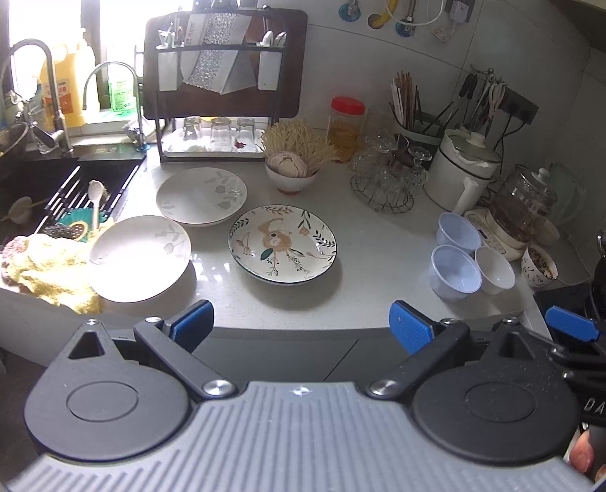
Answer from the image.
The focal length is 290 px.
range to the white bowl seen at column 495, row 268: 546 millimeters.
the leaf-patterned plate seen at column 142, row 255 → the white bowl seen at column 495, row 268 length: 734 millimeters.
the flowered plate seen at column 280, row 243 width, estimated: 184 millimeters.
